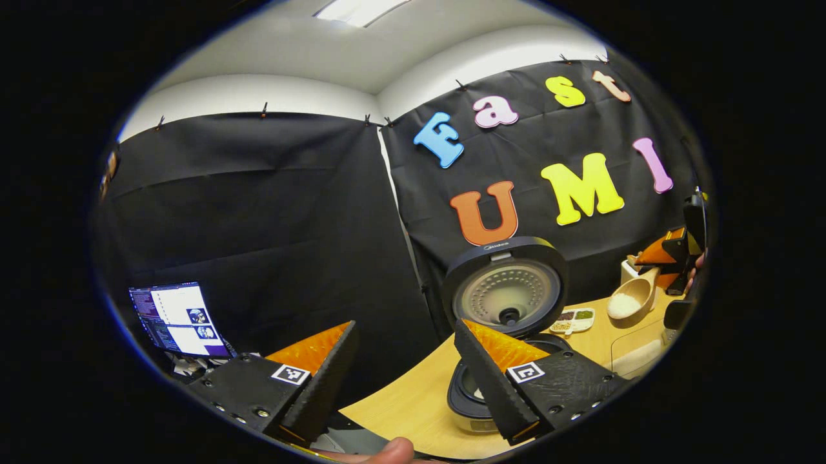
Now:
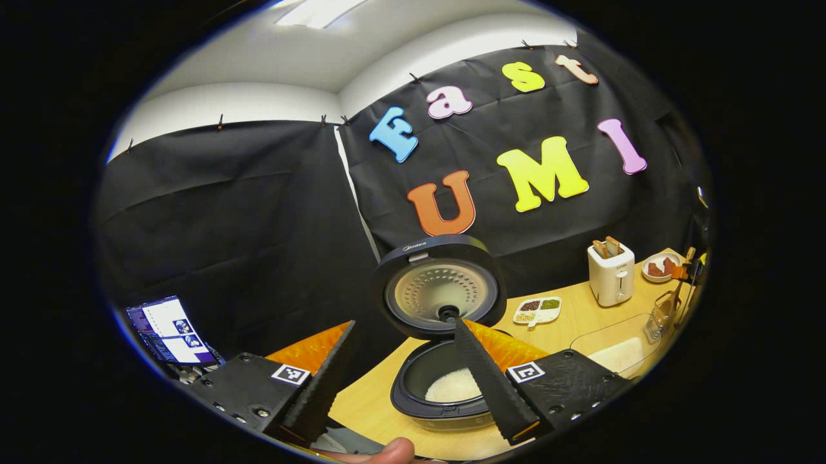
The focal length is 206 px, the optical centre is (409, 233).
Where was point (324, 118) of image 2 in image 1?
[367, 118]
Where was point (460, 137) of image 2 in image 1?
[506, 147]
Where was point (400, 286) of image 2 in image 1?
[473, 286]
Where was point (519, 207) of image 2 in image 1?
[560, 221]
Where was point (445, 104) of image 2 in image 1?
[492, 114]
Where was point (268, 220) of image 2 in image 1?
[306, 213]
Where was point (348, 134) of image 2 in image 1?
[391, 136]
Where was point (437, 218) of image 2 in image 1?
[479, 226]
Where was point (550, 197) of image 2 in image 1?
[589, 212]
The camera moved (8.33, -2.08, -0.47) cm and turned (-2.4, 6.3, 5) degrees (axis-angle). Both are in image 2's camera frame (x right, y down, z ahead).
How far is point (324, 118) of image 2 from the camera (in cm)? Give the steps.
Same point in image 1: (367, 118)
Lens distortion: too large to triangulate
Estimated depth ~ 101.6 cm
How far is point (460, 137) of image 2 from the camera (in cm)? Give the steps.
Same point in image 1: (506, 147)
Lens distortion: too large to triangulate
Estimated depth ~ 82.9 cm
